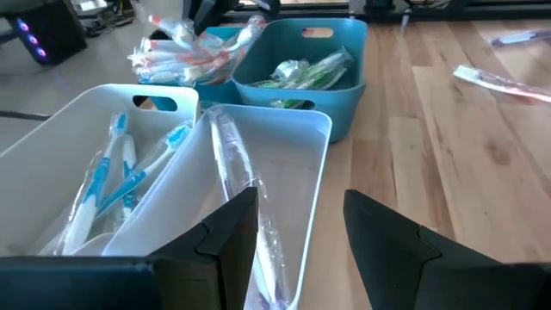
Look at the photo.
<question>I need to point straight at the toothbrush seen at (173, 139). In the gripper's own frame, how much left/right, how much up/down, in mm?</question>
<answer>115 mm left, 22 mm down</answer>
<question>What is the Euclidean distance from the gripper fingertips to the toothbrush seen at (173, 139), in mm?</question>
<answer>207 mm</answer>
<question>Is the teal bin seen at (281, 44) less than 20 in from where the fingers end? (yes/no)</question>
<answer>yes</answer>
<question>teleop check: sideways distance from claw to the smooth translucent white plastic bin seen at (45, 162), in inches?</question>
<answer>9.1 in left</answer>
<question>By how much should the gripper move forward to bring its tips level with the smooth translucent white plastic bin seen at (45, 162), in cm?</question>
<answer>14.8 cm</answer>
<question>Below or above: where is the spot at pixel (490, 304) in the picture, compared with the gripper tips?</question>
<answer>below</answer>
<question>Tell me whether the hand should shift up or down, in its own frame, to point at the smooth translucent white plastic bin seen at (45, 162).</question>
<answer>down</answer>
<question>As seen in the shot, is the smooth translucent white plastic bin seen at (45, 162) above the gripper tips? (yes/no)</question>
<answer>yes</answer>
